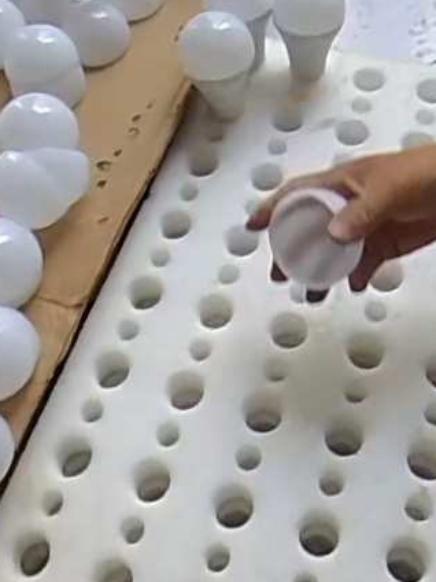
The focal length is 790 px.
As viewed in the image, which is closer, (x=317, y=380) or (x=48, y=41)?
(x=317, y=380)

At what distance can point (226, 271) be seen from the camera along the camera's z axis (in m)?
0.650

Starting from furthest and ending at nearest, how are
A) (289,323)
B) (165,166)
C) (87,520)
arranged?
(165,166) > (289,323) > (87,520)

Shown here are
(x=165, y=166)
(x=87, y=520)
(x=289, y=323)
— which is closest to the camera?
(x=87, y=520)

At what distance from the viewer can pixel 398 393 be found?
59.0 cm

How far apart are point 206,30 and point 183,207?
154 millimetres

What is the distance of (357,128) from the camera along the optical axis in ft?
2.357

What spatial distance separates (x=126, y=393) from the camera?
60.6cm

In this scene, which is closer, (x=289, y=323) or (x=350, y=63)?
(x=289, y=323)

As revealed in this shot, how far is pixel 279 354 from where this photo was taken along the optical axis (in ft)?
2.003

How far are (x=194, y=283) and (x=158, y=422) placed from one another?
4.80 inches

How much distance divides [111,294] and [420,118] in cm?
32.7

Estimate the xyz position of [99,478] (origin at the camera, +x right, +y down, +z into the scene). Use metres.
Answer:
(-0.084, 0.132, 0.574)

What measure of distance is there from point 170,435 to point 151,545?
0.077m

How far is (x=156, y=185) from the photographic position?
692 millimetres

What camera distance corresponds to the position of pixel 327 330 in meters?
0.615

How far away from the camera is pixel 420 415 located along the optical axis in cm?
58.0

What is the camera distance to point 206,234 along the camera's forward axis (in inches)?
26.60

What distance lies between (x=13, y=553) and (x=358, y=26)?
0.669 meters

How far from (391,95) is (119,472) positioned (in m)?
0.427

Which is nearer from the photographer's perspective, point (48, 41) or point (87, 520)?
point (87, 520)

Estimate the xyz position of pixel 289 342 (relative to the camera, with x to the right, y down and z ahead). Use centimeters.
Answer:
(5.9, 4.1, 64.0)

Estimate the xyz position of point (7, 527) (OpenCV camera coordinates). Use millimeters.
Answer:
(-144, 162, 563)
